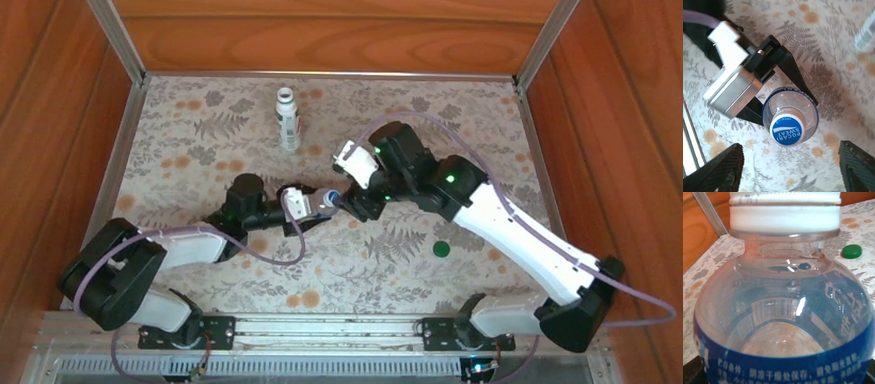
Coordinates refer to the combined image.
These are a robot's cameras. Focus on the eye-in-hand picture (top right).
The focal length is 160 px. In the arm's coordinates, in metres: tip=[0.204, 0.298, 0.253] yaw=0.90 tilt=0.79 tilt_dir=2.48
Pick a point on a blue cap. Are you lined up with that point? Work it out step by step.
Blue cap: at (787, 130)
Going straight down, the gripper lands at: (791, 149)
Gap right in the image ≈ -0.004 m
Gap up in the image ≈ 0.015 m
Image right, in the arm's axes = (cos(yaw), sin(yaw)) = (cos(0.90), sin(0.90)) = (0.622, 0.783)
Image up, in the arm's axes = (-sin(yaw), cos(yaw)) = (-0.783, 0.622)
Move = gap right × image right + gap up × image up = -0.004 × (0.622, 0.783) + 0.015 × (-0.783, 0.622) = (-0.014, 0.006) m
Target = tip + move = (0.204, 0.298) + (-0.014, 0.006) = (0.190, 0.304) m
Distance to move = √((-0.014)² + 0.006²) = 0.015 m
Lined up (within 0.02 m)? 0.015 < 0.02, so yes
